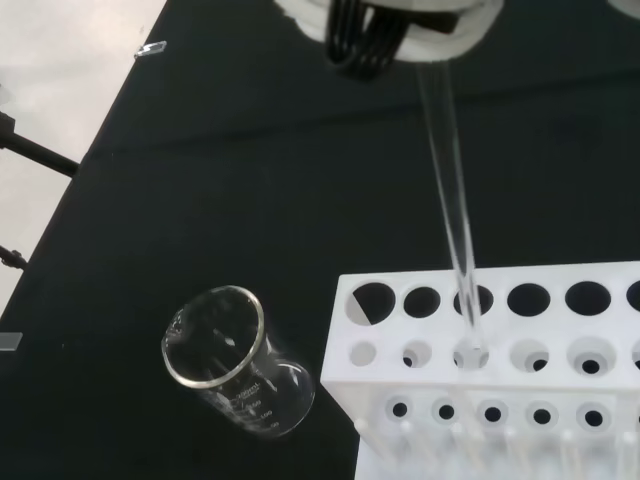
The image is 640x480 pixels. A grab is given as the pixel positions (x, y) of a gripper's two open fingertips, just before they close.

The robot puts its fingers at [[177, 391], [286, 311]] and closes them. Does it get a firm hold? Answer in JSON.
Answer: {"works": true}

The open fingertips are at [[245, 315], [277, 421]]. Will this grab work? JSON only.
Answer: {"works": false, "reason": "finger_hits_object"}

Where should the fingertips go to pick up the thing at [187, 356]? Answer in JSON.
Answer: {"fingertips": [[183, 407], [282, 304]]}

